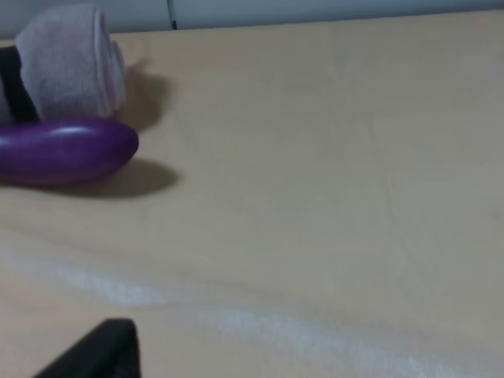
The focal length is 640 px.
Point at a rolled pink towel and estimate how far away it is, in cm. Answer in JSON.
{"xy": [70, 61], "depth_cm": 51.9}
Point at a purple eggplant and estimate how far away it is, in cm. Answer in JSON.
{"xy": [54, 149], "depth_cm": 48.1}
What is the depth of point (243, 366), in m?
0.414
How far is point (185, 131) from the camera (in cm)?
57.5
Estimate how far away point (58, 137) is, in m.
0.481
